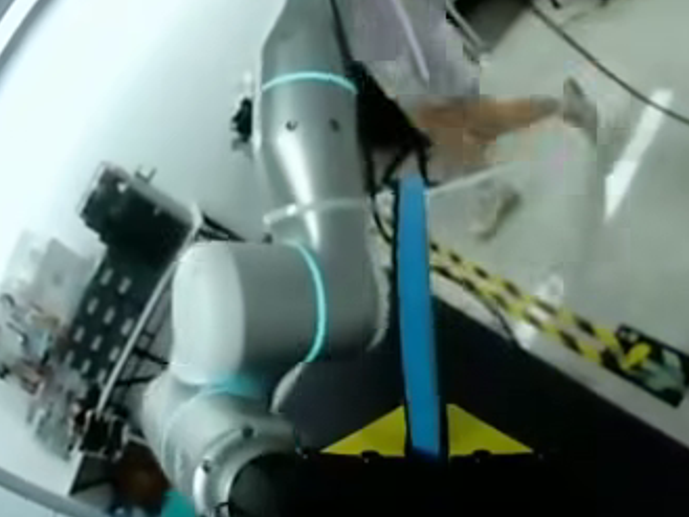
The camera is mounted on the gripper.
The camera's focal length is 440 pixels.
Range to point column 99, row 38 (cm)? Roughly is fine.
228 cm.

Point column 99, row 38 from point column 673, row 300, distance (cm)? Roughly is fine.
324 cm.

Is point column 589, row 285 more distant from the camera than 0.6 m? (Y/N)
Y.

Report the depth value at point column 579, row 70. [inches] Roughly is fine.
71 in.

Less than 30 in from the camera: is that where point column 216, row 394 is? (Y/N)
Y.

